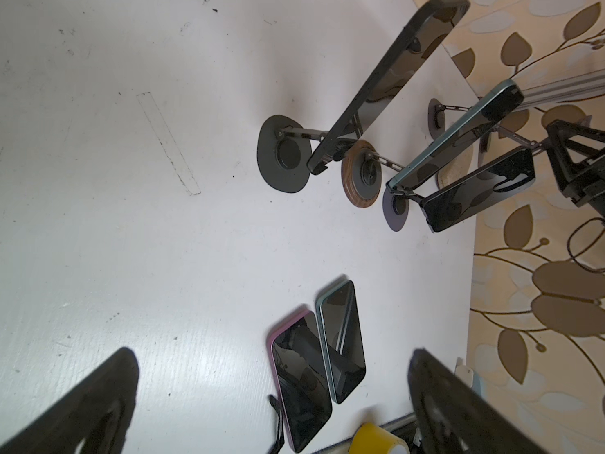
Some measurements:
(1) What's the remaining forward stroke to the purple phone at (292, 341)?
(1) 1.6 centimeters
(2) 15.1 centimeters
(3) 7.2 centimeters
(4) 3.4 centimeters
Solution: 2
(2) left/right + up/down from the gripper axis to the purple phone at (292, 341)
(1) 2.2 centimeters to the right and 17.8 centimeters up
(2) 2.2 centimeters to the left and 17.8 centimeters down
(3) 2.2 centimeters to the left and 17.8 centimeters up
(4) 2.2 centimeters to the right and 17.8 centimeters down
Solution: 4
